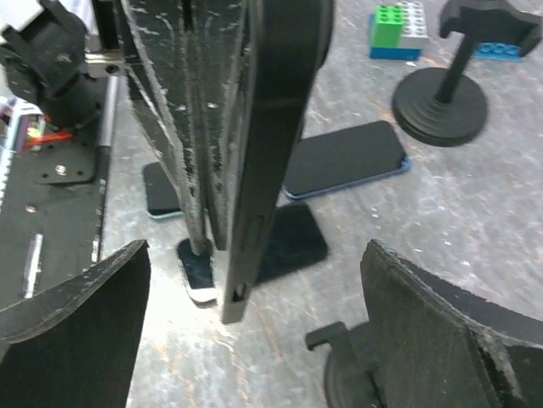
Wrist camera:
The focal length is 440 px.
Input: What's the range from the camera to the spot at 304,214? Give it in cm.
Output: 46.4 cm
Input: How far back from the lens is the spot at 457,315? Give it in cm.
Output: 8.5 cm
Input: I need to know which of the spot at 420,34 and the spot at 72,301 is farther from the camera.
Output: the spot at 420,34
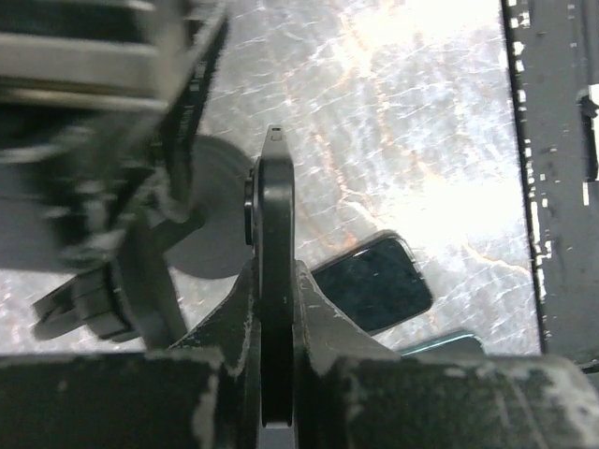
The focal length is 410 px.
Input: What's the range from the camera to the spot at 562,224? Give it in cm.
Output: 31.7 cm
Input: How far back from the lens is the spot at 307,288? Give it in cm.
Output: 11.8 cm
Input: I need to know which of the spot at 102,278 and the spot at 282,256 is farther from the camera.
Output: the spot at 102,278
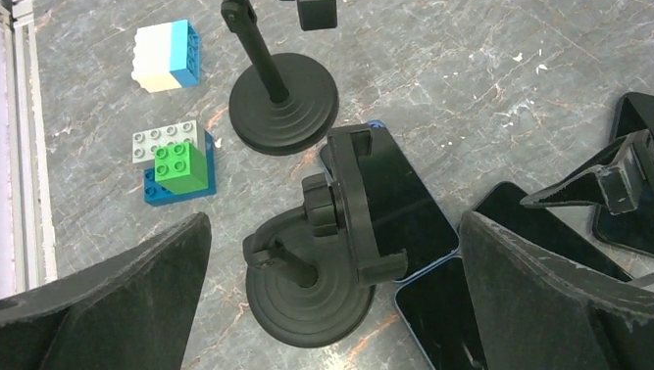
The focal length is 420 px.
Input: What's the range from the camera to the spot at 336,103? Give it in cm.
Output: 42.2 cm
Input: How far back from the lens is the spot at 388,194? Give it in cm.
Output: 38.3 cm
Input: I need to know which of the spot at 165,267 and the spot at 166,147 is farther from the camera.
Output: the spot at 166,147
